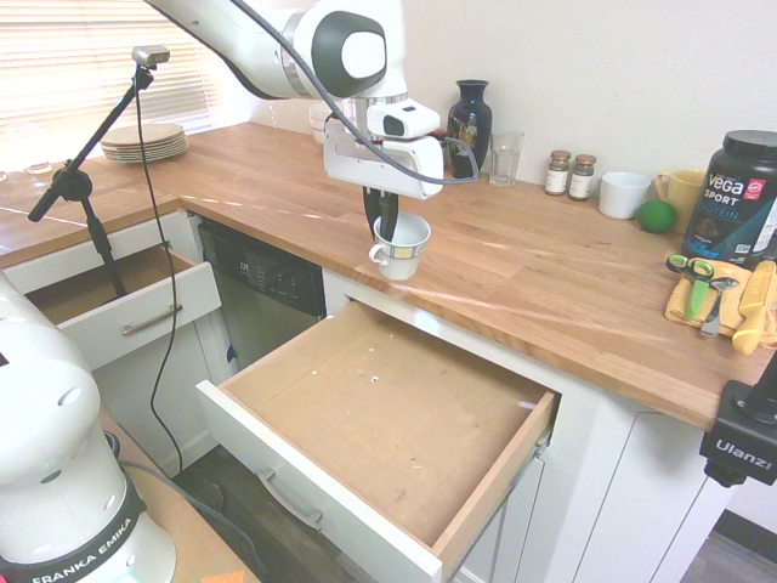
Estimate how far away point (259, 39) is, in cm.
53.4
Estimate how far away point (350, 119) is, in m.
0.61
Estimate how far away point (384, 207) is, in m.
0.69
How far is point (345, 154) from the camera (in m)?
0.69
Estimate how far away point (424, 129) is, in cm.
58.6
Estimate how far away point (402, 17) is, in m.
0.57
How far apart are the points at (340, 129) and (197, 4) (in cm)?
24.1
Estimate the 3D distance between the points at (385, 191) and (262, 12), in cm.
25.9
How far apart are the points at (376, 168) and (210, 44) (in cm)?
24.5
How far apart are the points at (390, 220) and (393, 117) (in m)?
0.16
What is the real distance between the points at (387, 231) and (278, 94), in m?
0.24
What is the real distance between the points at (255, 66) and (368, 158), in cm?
18.4
